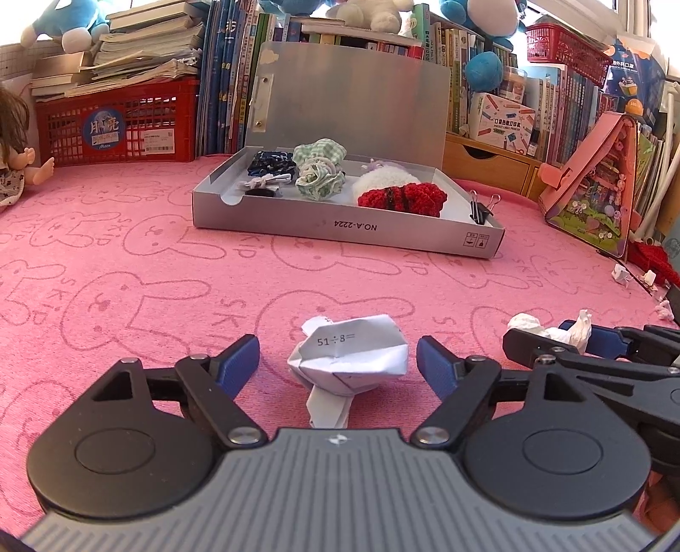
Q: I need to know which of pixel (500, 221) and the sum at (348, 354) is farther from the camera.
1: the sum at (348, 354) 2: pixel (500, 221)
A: 2
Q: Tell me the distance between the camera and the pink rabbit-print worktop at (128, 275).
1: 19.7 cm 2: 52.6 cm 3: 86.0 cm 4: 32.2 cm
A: 1
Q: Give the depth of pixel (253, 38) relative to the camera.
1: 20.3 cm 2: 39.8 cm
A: 2
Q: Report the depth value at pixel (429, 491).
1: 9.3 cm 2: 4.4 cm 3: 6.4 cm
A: 2
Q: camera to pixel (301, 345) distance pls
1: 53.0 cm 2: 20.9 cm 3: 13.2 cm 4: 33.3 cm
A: 3
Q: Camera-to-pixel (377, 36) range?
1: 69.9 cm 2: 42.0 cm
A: 2
